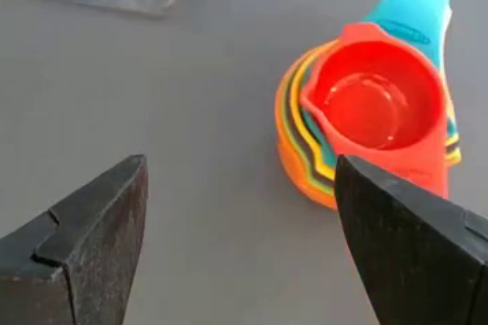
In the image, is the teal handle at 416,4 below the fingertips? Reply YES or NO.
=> NO
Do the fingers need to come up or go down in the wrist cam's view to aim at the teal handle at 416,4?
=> Up
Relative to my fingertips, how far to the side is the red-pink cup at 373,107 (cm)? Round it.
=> 7 centimeters to the right
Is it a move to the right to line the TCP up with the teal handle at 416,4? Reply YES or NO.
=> YES
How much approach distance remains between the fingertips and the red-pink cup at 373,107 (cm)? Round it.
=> ~11 centimeters
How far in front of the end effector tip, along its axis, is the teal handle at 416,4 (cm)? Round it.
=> ~14 centimeters
